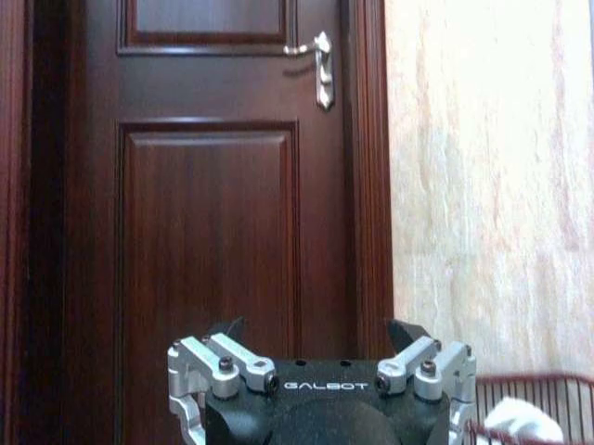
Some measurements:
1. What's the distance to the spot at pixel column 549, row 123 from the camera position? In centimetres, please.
I'd say 68.7 cm.
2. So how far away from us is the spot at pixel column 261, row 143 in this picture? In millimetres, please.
746 mm, roughly.
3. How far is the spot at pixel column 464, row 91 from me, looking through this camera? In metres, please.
I'd estimate 0.681 m.
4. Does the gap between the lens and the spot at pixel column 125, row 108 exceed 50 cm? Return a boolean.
True
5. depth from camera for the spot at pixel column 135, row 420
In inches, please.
Maybe 27.6 in.
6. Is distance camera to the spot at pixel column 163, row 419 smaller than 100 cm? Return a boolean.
True
